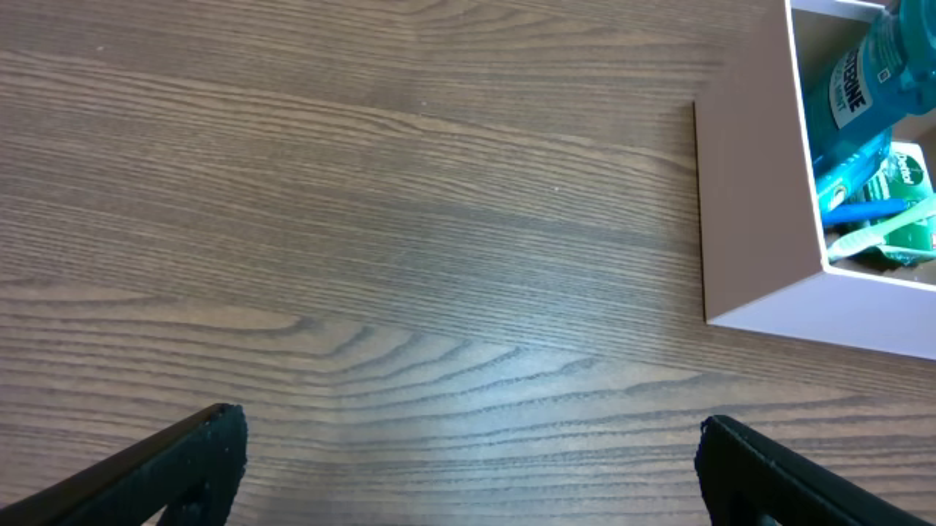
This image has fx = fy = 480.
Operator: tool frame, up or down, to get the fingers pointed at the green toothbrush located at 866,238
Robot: Down.
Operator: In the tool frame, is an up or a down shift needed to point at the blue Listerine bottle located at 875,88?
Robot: Up.
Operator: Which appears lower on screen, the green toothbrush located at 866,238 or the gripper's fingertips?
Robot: The gripper's fingertips.
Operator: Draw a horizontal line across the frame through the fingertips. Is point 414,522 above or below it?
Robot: Below.
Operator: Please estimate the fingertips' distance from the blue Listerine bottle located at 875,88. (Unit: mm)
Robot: 309 millimeters.
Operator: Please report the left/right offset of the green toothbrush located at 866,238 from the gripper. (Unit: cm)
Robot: Right: 26.5 centimeters.
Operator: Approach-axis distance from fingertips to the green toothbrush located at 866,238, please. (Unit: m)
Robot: 0.219 meters.
